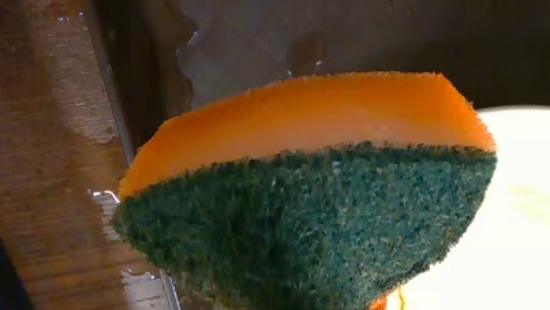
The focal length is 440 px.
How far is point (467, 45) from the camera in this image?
0.156 metres

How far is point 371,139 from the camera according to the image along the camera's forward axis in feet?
0.215

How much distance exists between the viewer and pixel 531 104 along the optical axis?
0.540 feet

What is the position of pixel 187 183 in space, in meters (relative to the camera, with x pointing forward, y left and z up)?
(0.068, 0.013, -0.004)

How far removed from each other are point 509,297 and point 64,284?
201mm

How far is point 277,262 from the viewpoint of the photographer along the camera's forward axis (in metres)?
0.070

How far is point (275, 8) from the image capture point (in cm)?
15.2

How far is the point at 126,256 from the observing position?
0.191 m

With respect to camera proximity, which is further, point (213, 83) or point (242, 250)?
point (213, 83)

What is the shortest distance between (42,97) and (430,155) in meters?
0.145

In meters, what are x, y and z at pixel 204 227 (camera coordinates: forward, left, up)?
(0.070, 0.011, -0.011)

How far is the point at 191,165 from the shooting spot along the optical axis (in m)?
0.069

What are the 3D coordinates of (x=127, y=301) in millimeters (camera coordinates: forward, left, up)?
(200, 63, -64)

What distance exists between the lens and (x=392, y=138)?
6.6 cm

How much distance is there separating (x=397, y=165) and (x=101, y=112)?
0.429 feet

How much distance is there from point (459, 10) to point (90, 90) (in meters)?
0.133

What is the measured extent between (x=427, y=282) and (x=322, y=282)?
0.472 feet

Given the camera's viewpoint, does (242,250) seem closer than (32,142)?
Yes

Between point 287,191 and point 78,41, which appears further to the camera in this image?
point 78,41

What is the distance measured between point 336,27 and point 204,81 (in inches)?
1.98

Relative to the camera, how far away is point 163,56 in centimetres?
15.9
